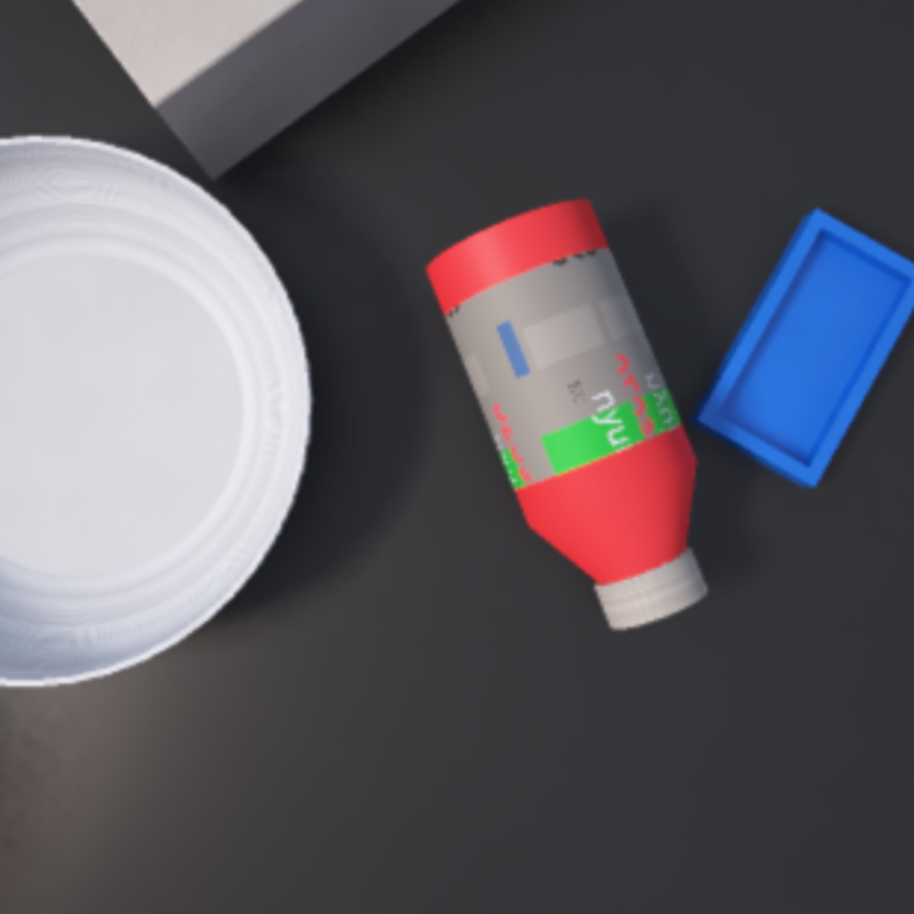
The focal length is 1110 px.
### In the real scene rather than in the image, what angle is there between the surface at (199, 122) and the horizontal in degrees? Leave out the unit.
90

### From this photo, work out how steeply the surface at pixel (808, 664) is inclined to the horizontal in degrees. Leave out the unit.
0

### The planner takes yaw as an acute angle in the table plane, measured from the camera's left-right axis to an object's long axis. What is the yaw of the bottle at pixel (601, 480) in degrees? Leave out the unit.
68

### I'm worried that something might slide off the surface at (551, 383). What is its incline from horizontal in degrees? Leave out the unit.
16

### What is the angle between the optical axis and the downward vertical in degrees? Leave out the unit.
1

